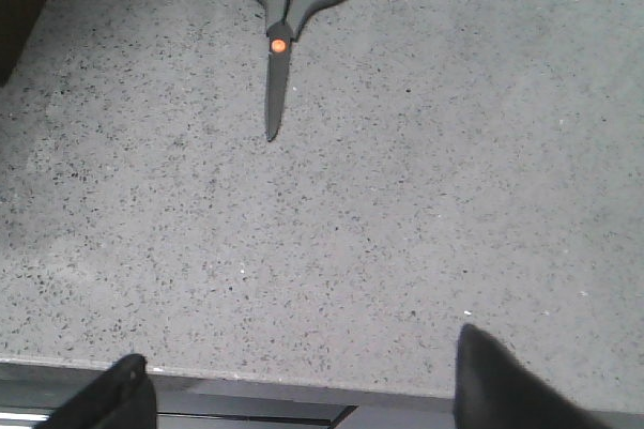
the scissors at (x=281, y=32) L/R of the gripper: Left
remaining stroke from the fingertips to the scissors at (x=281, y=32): 12.4 inches
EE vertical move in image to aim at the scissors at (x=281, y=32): Up
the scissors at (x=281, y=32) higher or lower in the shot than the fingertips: Higher
